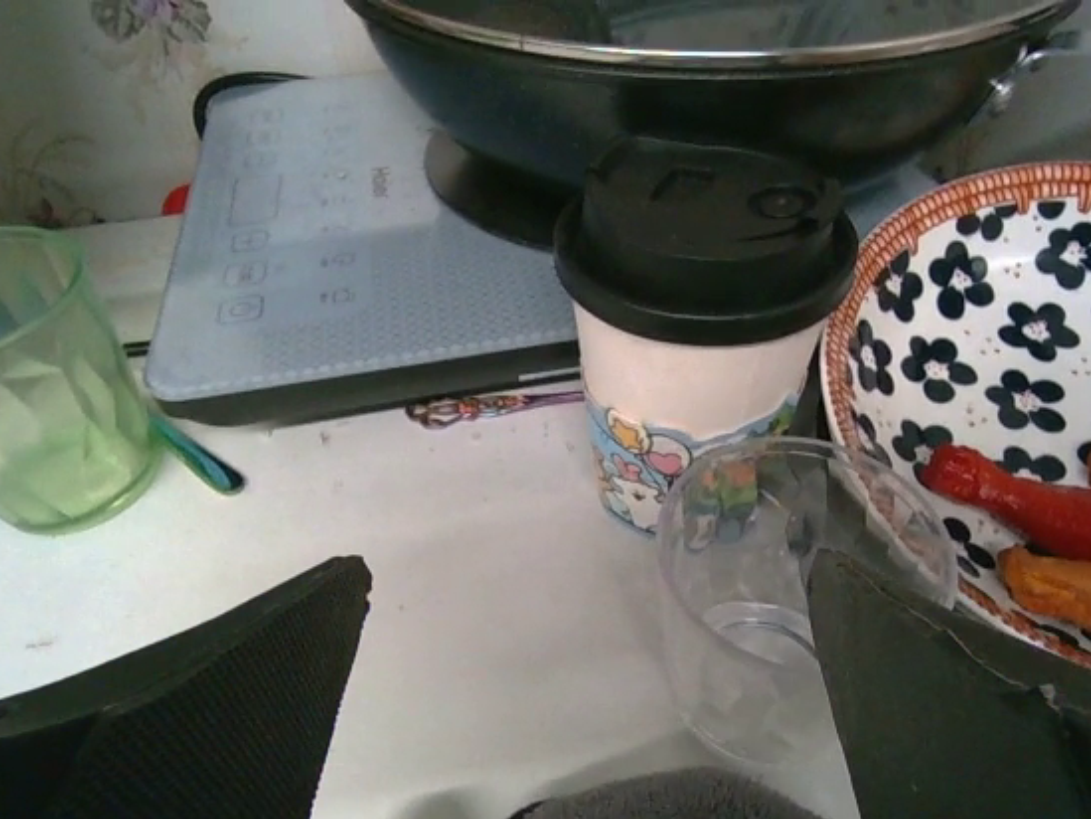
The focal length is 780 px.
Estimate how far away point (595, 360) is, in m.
0.236
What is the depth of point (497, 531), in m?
0.293
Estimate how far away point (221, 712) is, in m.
0.095
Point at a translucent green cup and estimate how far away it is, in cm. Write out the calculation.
Position in the image: (54, 446)
Edges: (54, 233), (54, 531)
Apparent size = 531 - 233 = 298 px
Physical size ≈ 10.9 cm
Distance = focal length × physical size / apparent size = 780 × 10.9 / 298 = 28.5 cm
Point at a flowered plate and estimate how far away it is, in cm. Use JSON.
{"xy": [1030, 309], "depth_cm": 29.6}
